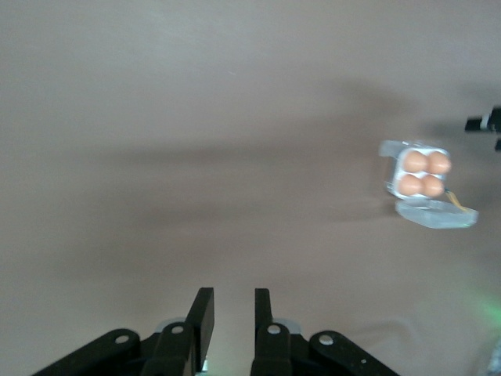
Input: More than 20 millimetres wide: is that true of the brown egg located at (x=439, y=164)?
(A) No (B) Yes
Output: (B) Yes
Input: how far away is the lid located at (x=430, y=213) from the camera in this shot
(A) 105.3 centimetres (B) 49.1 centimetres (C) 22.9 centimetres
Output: (B) 49.1 centimetres
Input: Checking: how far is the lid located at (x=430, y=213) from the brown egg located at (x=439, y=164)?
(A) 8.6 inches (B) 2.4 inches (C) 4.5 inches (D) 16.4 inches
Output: (C) 4.5 inches
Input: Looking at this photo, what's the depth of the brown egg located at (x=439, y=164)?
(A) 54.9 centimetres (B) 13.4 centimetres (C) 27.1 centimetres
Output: (A) 54.9 centimetres
